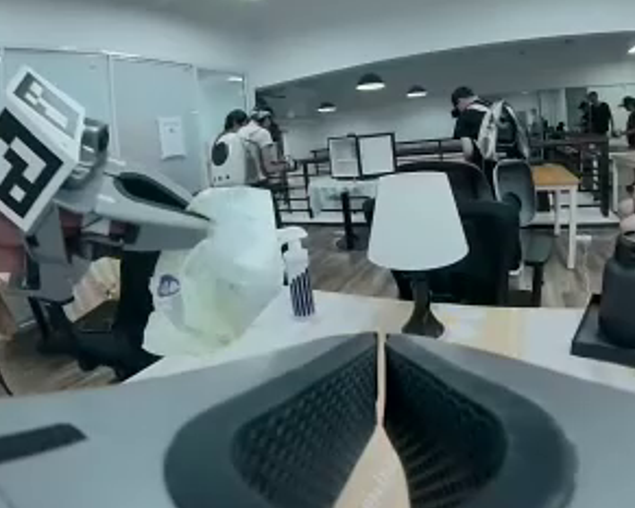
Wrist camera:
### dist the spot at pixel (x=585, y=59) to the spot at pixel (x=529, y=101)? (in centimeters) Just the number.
115.8

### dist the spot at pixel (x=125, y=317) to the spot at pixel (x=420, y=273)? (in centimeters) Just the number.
125.9

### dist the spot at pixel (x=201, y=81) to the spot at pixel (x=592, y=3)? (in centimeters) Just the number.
468.1

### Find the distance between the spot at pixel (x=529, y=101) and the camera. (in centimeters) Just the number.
412.8

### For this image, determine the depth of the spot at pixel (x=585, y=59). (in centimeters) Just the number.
338.8

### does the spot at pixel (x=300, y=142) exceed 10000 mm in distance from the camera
no

